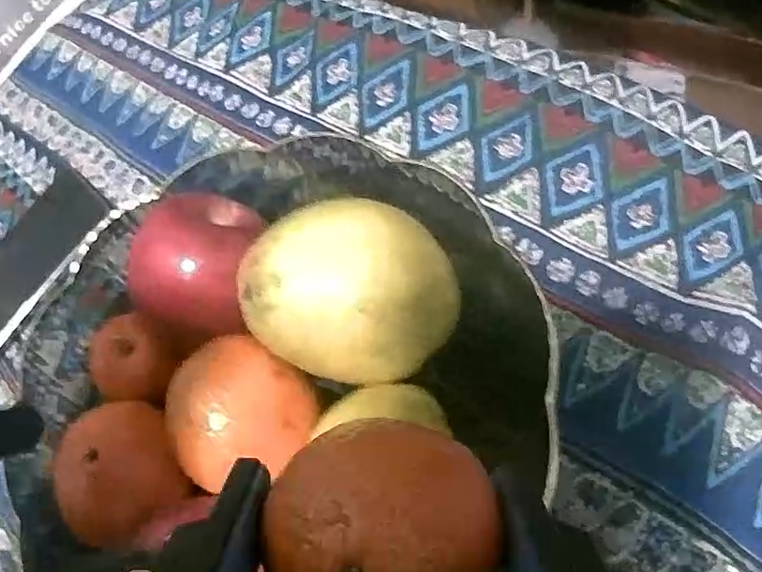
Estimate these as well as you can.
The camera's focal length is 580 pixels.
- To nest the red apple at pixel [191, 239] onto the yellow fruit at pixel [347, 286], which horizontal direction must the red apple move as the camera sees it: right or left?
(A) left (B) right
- (B)
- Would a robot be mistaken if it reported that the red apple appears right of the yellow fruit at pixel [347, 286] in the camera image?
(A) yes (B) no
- (A)
